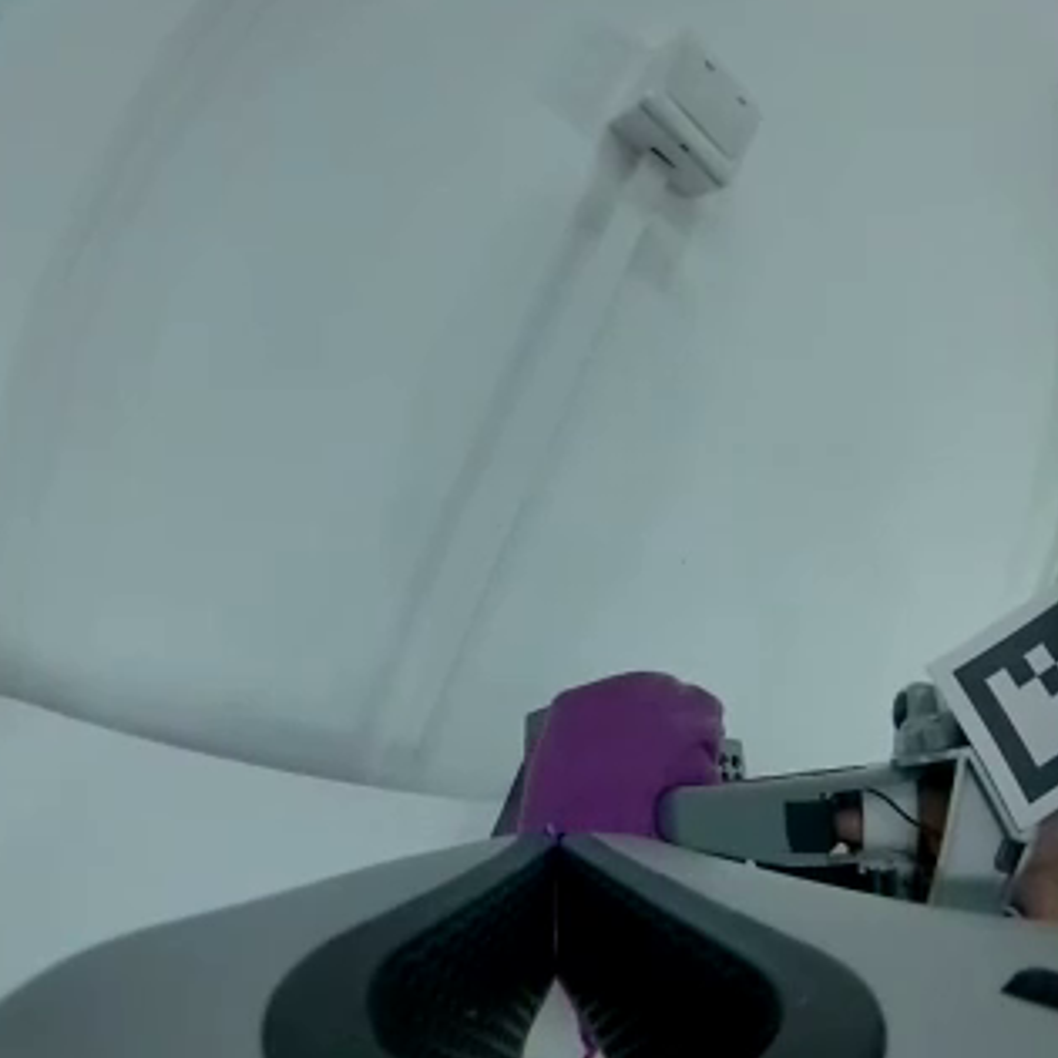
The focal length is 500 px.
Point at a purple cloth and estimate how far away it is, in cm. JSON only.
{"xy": [623, 740], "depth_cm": 23.0}
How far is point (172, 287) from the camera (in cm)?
19.2
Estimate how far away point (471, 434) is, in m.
0.302
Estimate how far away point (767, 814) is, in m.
0.185
